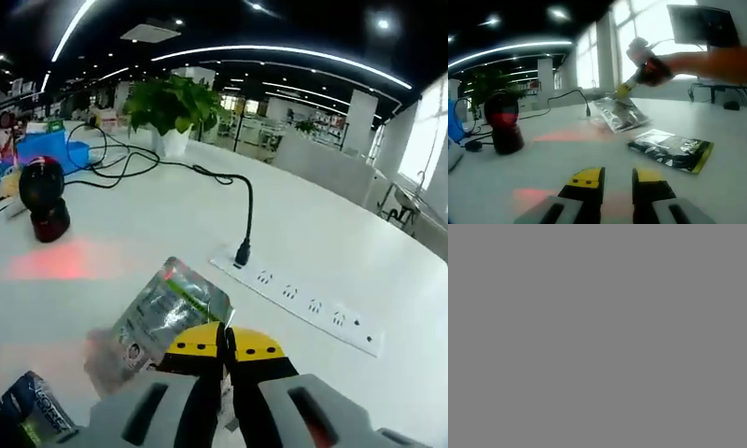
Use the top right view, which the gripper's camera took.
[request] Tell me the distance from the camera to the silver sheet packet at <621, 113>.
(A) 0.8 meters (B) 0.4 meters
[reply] (B) 0.4 meters
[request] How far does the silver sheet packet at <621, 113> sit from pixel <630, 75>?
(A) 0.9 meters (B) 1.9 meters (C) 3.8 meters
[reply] (B) 1.9 meters
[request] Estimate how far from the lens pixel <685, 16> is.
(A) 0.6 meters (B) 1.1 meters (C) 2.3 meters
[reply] (A) 0.6 meters
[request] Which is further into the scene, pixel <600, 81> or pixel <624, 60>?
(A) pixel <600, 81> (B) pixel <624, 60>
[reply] (A) pixel <600, 81>
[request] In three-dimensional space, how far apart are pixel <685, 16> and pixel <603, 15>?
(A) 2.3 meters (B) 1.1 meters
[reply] (A) 2.3 meters
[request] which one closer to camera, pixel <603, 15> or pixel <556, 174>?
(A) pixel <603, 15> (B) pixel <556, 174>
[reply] (B) pixel <556, 174>
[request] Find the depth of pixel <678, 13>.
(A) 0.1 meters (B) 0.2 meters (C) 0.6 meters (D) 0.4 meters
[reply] (C) 0.6 meters
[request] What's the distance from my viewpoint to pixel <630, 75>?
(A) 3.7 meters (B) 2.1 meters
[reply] (B) 2.1 meters
